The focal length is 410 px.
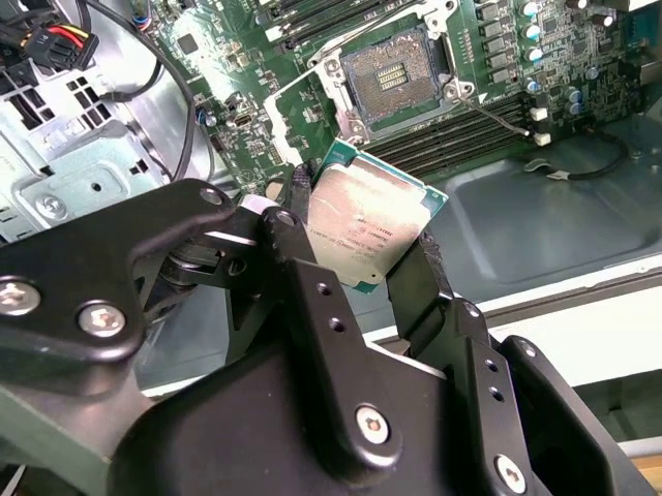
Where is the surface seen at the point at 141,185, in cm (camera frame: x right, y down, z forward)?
(-11.4, -3.7, 24.7)

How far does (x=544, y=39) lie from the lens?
26.8cm

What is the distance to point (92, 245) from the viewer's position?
0.245ft

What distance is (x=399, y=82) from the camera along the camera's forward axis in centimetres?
28.5

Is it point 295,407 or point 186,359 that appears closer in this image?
point 295,407

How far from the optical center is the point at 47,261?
6.7 centimetres

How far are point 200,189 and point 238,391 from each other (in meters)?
0.058

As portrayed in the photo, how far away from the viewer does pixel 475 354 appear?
0.096 metres

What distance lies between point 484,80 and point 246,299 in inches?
9.89

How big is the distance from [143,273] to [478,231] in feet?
0.758

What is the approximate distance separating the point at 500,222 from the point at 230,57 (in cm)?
21.5

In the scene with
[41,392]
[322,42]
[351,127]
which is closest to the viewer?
[41,392]

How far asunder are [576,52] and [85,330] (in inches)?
12.84

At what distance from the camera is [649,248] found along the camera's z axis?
0.681 feet

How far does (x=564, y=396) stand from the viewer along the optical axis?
0.319ft

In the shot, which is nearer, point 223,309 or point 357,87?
point 357,87

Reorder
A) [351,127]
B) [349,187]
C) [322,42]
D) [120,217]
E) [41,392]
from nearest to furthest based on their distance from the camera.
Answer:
[41,392] → [120,217] → [349,187] → [322,42] → [351,127]

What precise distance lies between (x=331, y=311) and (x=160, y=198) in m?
0.048

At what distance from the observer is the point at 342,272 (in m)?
0.156

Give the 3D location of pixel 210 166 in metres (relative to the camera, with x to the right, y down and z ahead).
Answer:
(-0.100, -0.066, 0.341)

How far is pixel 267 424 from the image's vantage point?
0.063m

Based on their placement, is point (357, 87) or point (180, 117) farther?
point (180, 117)

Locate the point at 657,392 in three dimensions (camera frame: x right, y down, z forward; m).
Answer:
(1.066, 0.477, 1.318)
